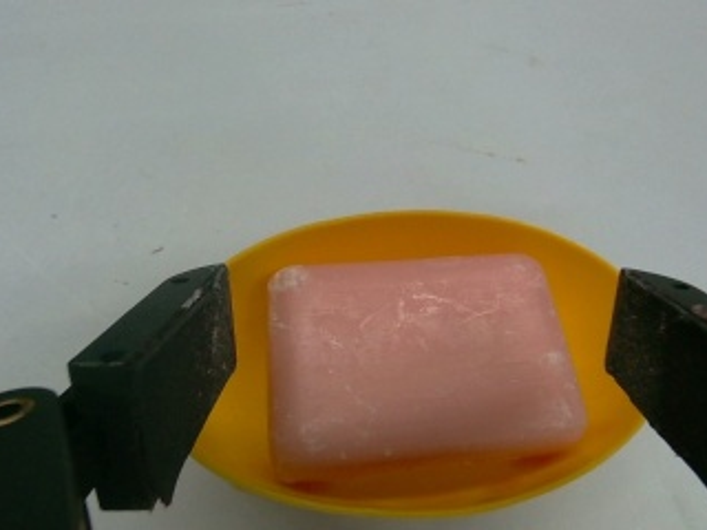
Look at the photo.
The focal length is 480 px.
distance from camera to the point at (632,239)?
8 inches from the camera.
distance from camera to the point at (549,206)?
8 inches from the camera.
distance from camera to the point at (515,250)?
6 inches from the camera.
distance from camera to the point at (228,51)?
10 inches from the camera.
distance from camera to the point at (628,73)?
10 inches from the camera.
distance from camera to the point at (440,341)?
5 inches from the camera.
